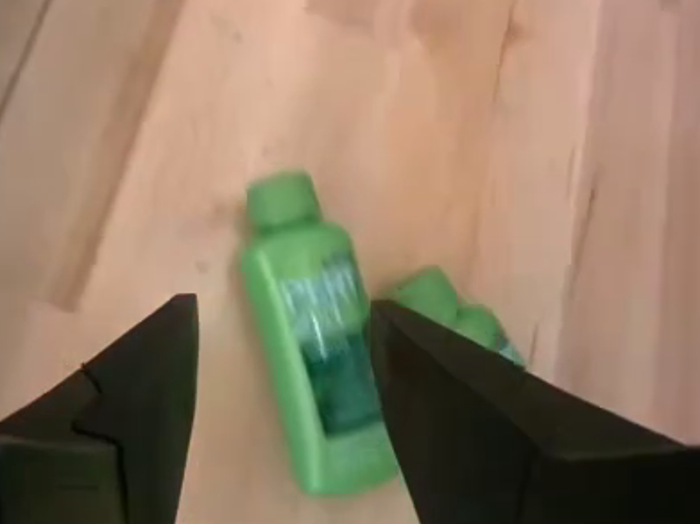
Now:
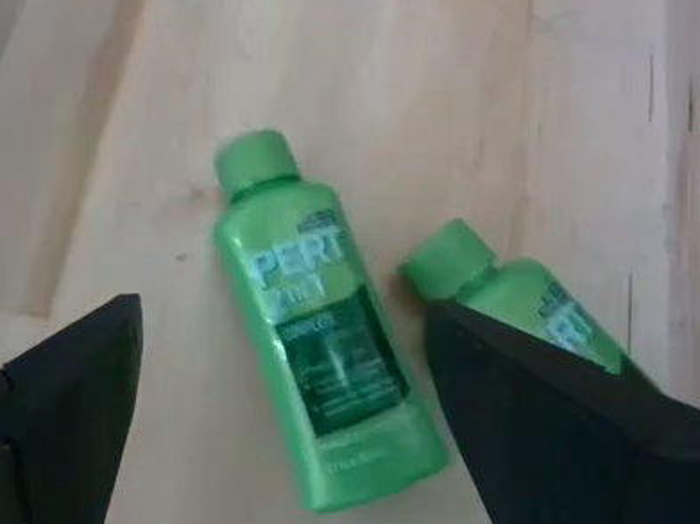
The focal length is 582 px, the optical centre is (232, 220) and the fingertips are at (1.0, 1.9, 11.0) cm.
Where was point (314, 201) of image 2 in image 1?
[334, 242]
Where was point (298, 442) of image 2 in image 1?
[303, 438]
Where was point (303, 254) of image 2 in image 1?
[327, 288]
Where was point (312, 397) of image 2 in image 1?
[326, 407]
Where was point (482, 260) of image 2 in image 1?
[453, 303]
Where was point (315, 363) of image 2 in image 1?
[331, 380]
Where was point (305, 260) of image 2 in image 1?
[328, 293]
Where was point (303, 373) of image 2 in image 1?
[321, 387]
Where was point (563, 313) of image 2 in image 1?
[506, 350]
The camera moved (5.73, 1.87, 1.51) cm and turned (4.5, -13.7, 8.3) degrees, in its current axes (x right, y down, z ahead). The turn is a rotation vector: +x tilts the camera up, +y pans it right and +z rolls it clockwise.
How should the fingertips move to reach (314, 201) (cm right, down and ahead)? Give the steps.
In image 1: (334, 242)
Lens distortion: small
Without the rotation = (334, 242) rotated by (-4.5, 13.7, -8.3) degrees = (493, 265)
Disparity in x = 493 − 314 = 179 px
Pixels from centre = 493 − 232 = 261 px
Depth = (focal length × move right − pixels from centre × move ahead) ÷ disparity = (582 × 5.73 − 261 × 1.51) ÷ 179 = (3334.86 − 394.11) ÷ 179 = 2940.75 ÷ 179 = 16.4 cm
Right of the camera = (x − centre x) × depth ÷ focal length = (314 − 232) × 16.4 ÷ 582 = 2.3 cm
Down from the camera = (y − centre y) × depth ÷ focal length = (201 − 220) × 16.4 ÷ 582 = -0.5 cm
Offset = (right, down, depth) − fingertips = (2.3, -0.5, 16.4) − (1.0, 1.9, 11.0) = (1.3, -2.4, 5.4) cm
Between the fingers? no
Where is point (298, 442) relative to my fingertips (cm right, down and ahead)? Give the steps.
In image 1: (303, 438)
Lens distortion: small
Without the rotation = (303, 438) rotated by (-4.5, 13.7, -8.3) degrees = (495, 484)
Disparity in x = 495 − 298 = 197 px
Pixels from centre = 495 − 232 = 263 px
Depth = (focal length × move right − pixels from centre × move ahead) ÷ disparity = (582 × 5.73 − 263 × 1.51) ÷ 197 = (3334.86 − 397.13) ÷ 197 = 2937.73 ÷ 197 = 14.9 cm
Right of the camera = (x − centre x) × depth ÷ focal length = (298 − 232) × 14.9 ÷ 582 = 1.7 cm
Down from the camera = (y − centre y) × depth ÷ focal length = (442 − 220) × 14.9 ÷ 582 = 5.7 cm
Offset = (right, down, depth) − fingertips = (1.7, 5.7, 14.9) − (1.0, 1.9, 11.0) = (0.7, 3.8, 3.9) cm
Between the fingers? no
